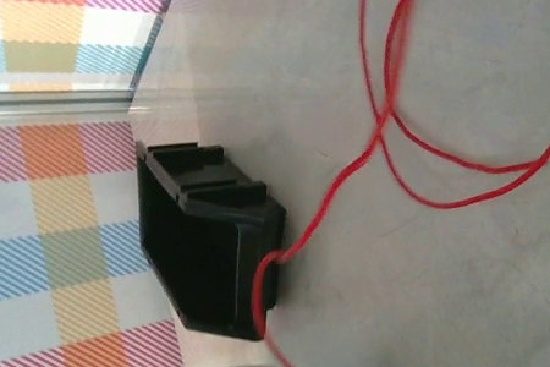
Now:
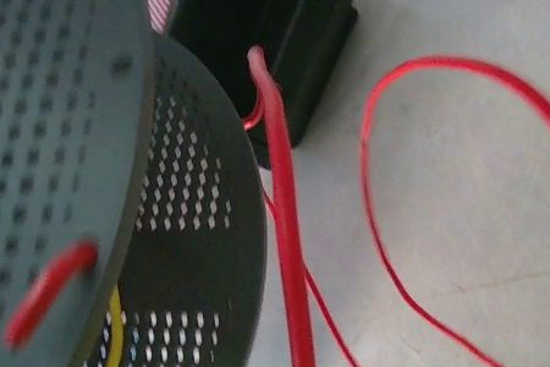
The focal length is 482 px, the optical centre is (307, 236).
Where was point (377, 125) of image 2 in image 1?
[324, 303]
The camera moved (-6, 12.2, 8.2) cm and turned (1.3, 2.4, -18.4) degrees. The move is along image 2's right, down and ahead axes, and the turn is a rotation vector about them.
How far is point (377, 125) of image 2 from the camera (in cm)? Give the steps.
In image 1: (324, 303)
Lens distortion: small
Corrected for the turn = (324, 303) rotated by (-1.3, -2.4, 18.4) degrees = (280, 313)
Shift in y = 313 - 125 = 188 px
Pixels from centre = 313 - 236 = 77 px
Depth = (focal length * move down - pixels from centre * move ahead) / shift = (482 * 12.2 - 77 * 8.2) / 188 = (5880.4 - 631.4) / 188 = 5249 / 188 = 27.9 cm
